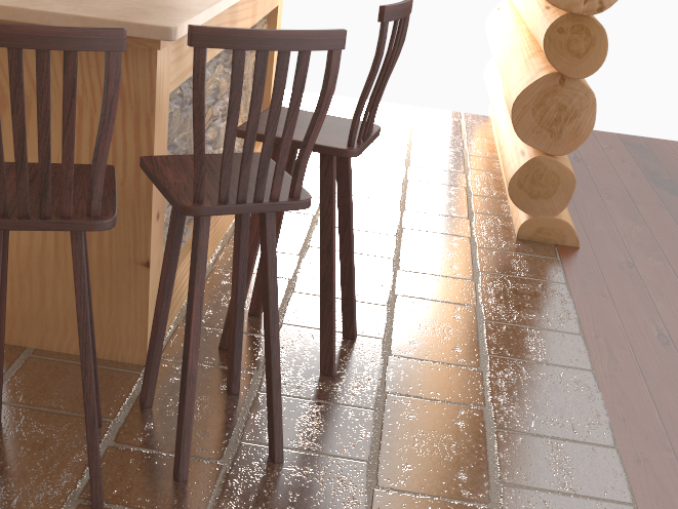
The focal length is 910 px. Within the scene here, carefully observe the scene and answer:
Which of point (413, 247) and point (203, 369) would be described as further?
point (413, 247)

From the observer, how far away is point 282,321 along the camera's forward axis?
143 inches

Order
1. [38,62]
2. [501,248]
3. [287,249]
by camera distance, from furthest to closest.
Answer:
[501,248] > [287,249] > [38,62]

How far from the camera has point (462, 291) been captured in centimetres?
409

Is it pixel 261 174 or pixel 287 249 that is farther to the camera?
pixel 287 249

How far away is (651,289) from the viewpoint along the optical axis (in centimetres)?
436

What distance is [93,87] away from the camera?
2.84 metres

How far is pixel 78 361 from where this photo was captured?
10.4 ft

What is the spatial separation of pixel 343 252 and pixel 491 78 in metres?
3.78

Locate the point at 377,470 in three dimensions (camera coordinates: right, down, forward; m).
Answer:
(0.12, 0.67, 2.81)

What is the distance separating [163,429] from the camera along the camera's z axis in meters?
2.87

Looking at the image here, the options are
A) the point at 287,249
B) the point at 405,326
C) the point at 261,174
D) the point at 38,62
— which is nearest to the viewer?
the point at 38,62

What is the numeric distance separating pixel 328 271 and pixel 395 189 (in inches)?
86.4

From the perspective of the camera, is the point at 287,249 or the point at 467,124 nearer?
the point at 287,249

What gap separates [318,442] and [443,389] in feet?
1.98

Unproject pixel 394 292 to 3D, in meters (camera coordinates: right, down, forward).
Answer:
(0.24, 0.17, 4.00)

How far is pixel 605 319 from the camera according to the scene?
13.1 ft

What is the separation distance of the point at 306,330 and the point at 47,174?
166 centimetres

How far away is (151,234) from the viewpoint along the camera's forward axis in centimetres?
301

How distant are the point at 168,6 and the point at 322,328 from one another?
123 cm

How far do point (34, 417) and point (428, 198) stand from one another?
9.51 ft

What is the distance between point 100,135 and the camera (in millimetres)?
2074

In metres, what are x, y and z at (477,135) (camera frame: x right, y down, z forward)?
(1.00, -0.86, 6.59)
